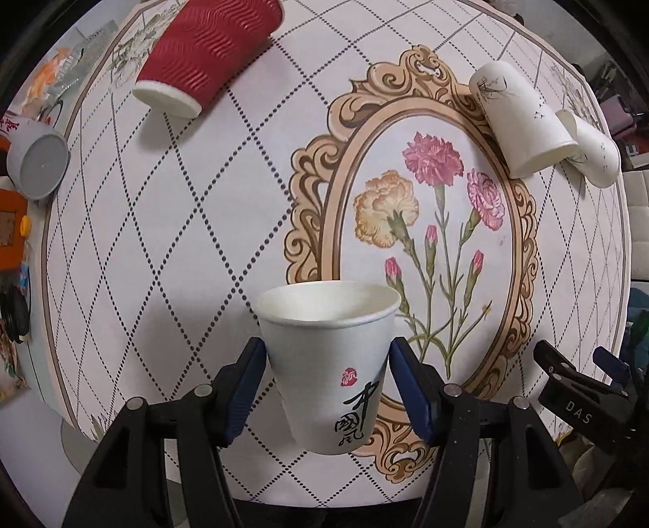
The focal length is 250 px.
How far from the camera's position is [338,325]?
0.285 feet

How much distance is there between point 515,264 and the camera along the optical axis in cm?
15.8

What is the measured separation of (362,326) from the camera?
0.293 feet

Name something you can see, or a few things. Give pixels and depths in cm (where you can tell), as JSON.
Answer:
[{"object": "tabletop", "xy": [170, 251], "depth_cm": 14.9}, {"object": "grey cup", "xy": [38, 162]}, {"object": "white paper cup", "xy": [328, 365], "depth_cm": 9.1}, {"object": "red ribbed cup", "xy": [207, 52]}]

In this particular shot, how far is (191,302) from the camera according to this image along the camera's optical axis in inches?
5.95

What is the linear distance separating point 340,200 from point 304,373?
0.10 metres

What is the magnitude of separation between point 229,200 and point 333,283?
0.282 feet

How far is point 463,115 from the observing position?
150 mm

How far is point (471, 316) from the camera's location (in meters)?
0.16

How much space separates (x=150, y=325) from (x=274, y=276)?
0.11m

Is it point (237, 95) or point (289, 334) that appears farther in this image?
point (237, 95)

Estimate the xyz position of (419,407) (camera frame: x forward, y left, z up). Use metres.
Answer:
(0.071, -0.031, -0.044)

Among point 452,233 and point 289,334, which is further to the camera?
point 452,233

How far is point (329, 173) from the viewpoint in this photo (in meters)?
0.15

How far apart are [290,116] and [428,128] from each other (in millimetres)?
101

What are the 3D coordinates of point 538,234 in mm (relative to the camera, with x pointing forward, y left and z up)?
(158, -186, 35)

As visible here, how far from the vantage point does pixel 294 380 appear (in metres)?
0.10

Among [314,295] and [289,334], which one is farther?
[314,295]
